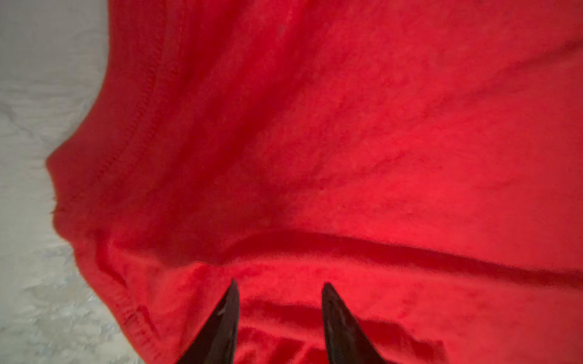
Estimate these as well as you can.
**In the picture from the camera on the wrist, what's the up/down difference between the red cloth at 300,143 and the gripper's direction line? (in cm)**
up 5.4

**In the left-right direction, how far is the red cloth at 300,143 from the fingers? (in cm)**
right 1.2

**How deep is the red cloth at 300,143 relative to the fingertips, in the gripper's pointing direction? (in cm) Digits only.**
4.2

